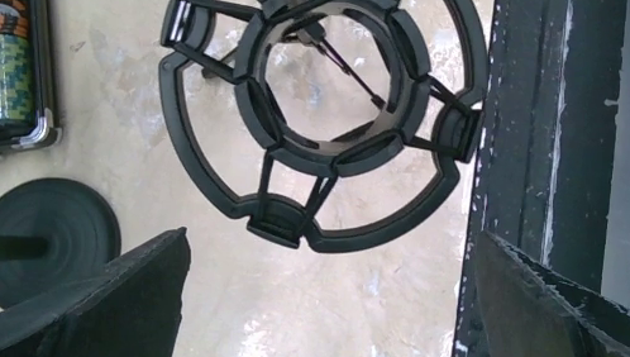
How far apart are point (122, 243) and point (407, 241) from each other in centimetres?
22.9

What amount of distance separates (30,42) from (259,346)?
30.2 cm

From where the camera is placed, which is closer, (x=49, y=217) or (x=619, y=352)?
(x=619, y=352)

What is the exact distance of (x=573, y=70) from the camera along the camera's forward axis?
0.439 m

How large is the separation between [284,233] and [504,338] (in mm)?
73

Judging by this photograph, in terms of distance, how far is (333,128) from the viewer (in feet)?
1.483

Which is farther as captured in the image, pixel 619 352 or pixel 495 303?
pixel 495 303

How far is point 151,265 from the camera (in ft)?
0.407

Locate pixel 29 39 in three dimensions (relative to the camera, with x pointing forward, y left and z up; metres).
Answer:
(0.446, 0.226, 0.111)

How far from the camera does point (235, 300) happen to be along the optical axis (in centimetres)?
44.1

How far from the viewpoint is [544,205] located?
1.411ft

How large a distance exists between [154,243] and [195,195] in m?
0.324

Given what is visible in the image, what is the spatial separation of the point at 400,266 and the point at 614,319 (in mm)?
357

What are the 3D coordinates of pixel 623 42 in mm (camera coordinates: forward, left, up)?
(438, -264, 116)

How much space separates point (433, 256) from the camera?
436 millimetres

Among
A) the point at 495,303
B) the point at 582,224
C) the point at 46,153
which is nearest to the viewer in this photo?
the point at 495,303

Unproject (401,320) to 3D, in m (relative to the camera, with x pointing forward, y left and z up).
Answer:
(0.432, -0.070, -0.112)

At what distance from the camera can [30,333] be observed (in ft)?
0.271

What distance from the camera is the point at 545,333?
0.303 ft

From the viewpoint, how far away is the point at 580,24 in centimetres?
44.2

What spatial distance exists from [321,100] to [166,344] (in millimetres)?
340

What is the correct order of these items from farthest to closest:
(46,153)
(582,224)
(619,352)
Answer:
(46,153), (582,224), (619,352)
